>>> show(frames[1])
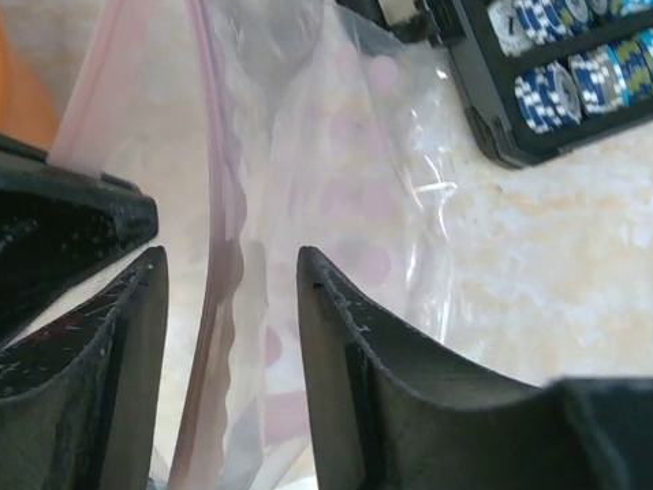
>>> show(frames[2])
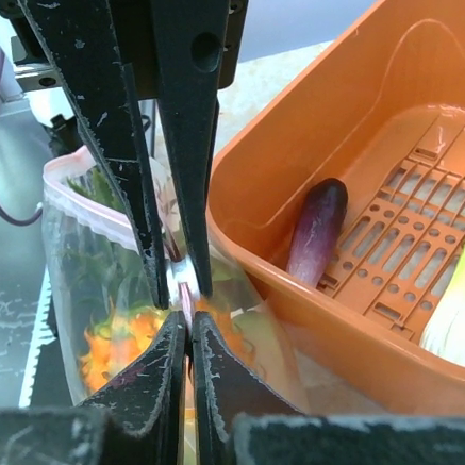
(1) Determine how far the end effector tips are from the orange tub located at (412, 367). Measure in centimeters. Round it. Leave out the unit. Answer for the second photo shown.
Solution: 15
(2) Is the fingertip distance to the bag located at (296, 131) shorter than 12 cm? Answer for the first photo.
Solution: no
